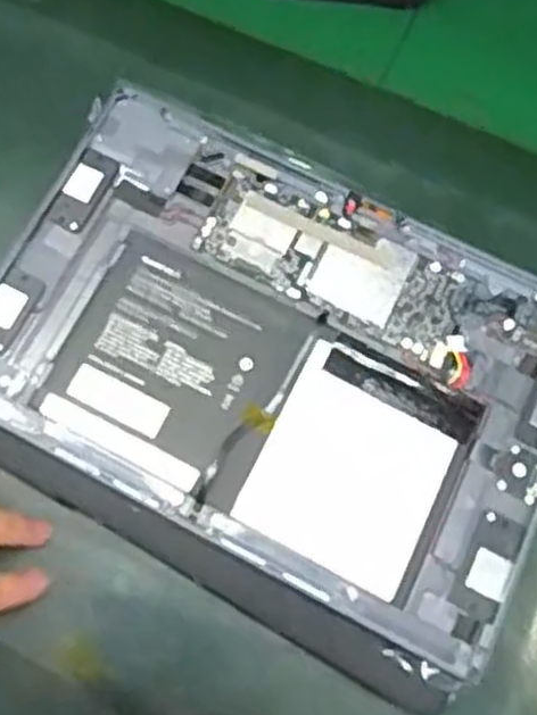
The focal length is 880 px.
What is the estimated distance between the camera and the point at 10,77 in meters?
0.448

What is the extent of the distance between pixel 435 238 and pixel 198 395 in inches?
5.11

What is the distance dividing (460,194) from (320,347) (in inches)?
4.71

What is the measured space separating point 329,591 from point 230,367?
99 mm

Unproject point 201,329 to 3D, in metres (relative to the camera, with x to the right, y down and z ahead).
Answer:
(-0.030, -0.014, 0.394)

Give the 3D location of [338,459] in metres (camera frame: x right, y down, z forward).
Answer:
(0.029, 0.041, 0.384)

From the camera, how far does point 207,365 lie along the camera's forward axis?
1.282 feet

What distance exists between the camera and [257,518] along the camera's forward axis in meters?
0.376

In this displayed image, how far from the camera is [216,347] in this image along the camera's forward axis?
0.392 meters

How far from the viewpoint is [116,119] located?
1.355ft

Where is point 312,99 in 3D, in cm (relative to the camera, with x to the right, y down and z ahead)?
(2.4, -13.9, 45.6)

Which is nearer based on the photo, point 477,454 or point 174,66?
point 477,454

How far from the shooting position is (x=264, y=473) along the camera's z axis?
380mm

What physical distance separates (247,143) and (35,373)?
0.144 metres

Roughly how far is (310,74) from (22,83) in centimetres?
15.4

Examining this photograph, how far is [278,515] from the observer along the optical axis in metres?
0.377

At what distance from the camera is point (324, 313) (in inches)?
15.64

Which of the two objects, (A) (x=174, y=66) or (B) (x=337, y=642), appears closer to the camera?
(B) (x=337, y=642)

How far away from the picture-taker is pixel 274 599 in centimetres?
37.5

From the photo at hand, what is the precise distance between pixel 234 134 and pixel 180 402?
13.1cm
